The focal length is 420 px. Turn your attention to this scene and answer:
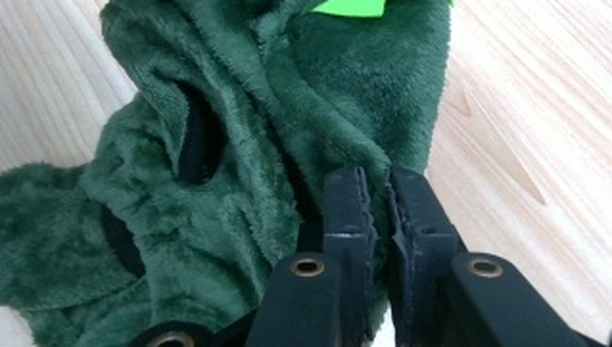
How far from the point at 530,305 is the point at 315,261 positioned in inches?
1.32

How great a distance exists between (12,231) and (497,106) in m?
0.274

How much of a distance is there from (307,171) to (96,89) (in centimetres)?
18.7

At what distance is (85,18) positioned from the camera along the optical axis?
0.879ft

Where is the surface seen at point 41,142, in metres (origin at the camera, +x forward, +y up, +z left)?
(0.235, 0.017, 0.142)

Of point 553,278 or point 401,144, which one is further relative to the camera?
point 553,278

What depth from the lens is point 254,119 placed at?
126mm

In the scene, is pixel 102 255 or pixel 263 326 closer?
pixel 263 326

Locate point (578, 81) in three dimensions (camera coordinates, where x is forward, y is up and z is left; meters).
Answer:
(0.282, 0.066, -0.194)

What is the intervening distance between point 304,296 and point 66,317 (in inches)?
6.52

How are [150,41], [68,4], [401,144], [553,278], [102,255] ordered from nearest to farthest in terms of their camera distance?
[401,144] < [150,41] < [102,255] < [553,278] < [68,4]

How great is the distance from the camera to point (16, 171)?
0.674ft

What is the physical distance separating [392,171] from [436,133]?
17.3 cm

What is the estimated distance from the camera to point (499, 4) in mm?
303

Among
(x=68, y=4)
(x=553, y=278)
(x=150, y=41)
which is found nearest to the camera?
(x=150, y=41)

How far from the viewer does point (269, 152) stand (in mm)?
123

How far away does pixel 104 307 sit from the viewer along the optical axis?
18.7 centimetres

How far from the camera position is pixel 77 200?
0.647ft

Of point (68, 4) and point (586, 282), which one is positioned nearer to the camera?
point (586, 282)

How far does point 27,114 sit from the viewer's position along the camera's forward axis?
9.50 inches

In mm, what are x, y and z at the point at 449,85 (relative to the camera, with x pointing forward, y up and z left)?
(270, 59, -96)

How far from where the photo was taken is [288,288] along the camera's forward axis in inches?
2.53

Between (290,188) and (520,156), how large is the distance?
194 millimetres
